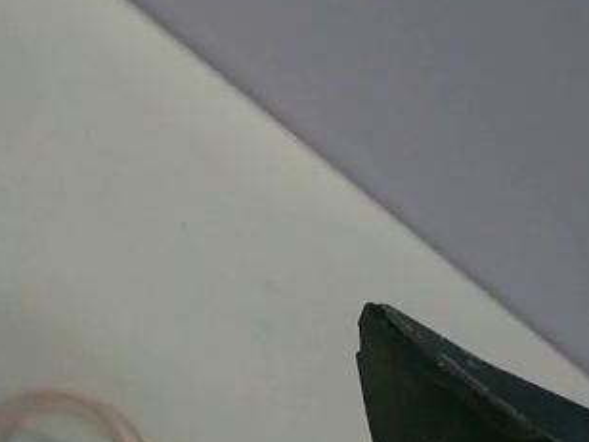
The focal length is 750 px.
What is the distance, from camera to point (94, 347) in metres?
0.431

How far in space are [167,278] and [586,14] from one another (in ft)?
1.039

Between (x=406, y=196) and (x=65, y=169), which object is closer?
(x=65, y=169)

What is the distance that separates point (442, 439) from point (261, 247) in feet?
1.511

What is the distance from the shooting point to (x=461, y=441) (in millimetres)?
102

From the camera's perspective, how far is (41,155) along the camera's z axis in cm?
44.8

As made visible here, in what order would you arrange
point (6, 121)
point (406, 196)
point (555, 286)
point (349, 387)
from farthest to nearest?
point (555, 286) → point (406, 196) → point (349, 387) → point (6, 121)

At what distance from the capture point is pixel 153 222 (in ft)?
1.633

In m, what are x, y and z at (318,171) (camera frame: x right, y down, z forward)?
(0.018, -0.042, 0.653)

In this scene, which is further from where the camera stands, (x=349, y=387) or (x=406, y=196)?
(x=406, y=196)

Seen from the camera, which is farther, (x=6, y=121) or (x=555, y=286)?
(x=555, y=286)

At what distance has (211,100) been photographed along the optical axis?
0.583m

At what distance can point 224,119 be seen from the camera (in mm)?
588

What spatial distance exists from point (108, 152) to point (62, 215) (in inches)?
2.51

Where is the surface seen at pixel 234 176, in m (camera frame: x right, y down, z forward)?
(-0.047, -0.033, 0.572)

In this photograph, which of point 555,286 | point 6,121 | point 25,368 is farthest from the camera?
point 555,286

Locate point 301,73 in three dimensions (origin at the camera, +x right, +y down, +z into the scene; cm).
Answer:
(0.3, -11.2, 58.0)

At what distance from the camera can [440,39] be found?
540mm

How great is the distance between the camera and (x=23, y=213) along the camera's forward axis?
42.6cm

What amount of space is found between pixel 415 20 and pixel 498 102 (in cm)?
9.6

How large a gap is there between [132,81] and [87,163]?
0.085 metres

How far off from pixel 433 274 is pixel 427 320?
0.053 metres

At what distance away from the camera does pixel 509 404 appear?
0.098 m
